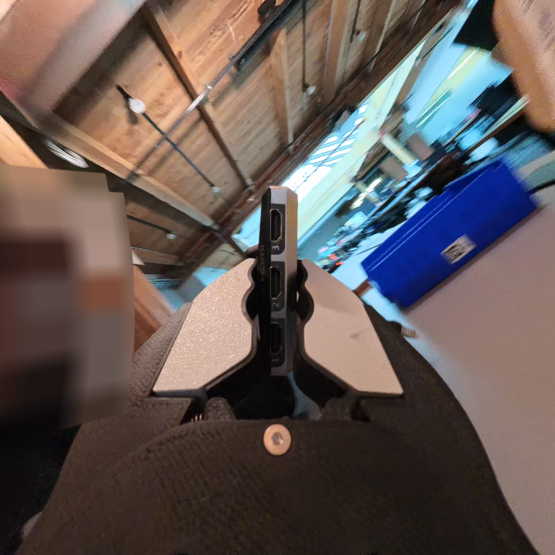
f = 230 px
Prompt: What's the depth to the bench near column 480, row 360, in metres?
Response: 0.24 metres

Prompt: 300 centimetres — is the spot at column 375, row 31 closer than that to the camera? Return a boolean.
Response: False

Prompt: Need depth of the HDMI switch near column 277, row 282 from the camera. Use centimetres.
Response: 11 centimetres

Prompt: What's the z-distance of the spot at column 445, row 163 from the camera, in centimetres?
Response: 307 centimetres

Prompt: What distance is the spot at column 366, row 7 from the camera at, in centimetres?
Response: 393 centimetres

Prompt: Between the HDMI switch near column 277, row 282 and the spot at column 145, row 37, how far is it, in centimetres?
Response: 317 centimetres

